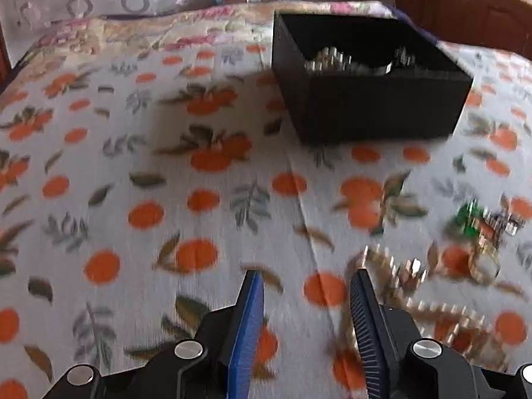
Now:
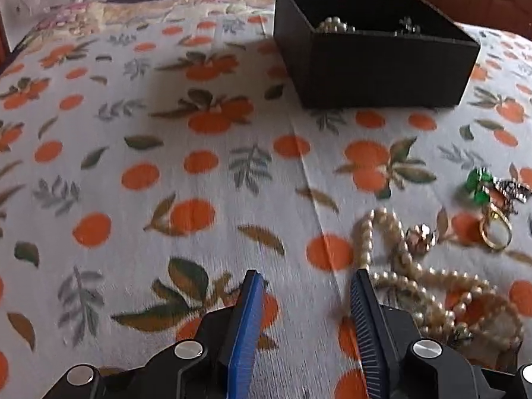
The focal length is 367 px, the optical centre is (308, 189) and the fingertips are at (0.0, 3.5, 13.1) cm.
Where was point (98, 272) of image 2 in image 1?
[109, 308]
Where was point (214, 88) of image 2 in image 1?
[214, 123]
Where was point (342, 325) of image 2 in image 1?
[336, 357]
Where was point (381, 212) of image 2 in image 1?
[374, 249]
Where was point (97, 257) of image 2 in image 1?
[108, 294]
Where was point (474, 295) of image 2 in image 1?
[460, 328]
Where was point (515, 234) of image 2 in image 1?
[503, 266]
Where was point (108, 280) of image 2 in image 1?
[119, 316]
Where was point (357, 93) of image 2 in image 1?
[353, 127]
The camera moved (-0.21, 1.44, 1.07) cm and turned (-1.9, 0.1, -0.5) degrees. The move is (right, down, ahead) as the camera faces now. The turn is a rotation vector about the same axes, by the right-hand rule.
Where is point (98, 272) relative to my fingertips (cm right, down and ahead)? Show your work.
Same point in image 1: (109, 308)
Lens distortion: too large to triangulate
Depth by eye ≈ 14.1 cm
Right of the camera ≈ -9.3 cm
Down from the camera ≈ 3.7 cm
From the fingertips = (right, down, depth) - fingertips = (-9.3, 3.7, 14.1) - (0.0, 3.5, 13.1) = (-9.3, 0.2, 1.0) cm
Between the fingers? no
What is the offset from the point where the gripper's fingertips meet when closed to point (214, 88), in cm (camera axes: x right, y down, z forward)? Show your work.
Same point in image 1: (214, 123)
Lens distortion: too large to triangulate
Depth by eye ≈ 24.9 cm
Right of the camera ≈ -6.7 cm
Down from the camera ≈ -7.3 cm
From the fingertips = (right, down, depth) - fingertips = (-6.7, -7.3, 24.9) - (0.0, 3.5, 13.1) = (-6.7, -10.8, 11.8) cm
Between the fingers? no
